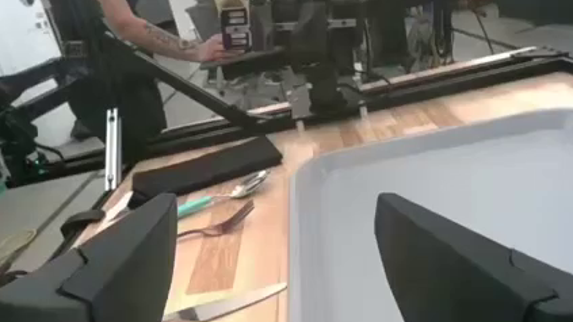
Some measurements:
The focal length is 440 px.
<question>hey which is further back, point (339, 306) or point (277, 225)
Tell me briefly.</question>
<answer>Point (277, 225), I'd say.</answer>
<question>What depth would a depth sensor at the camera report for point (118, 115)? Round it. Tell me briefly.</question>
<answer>30 inches or so.</answer>
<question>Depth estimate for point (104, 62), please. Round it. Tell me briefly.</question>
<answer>Approximately 28 inches.</answer>
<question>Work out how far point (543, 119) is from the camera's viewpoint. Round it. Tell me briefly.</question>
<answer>About 22 inches.</answer>
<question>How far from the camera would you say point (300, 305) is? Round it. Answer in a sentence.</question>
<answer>Point (300, 305) sits about 14 inches away.</answer>
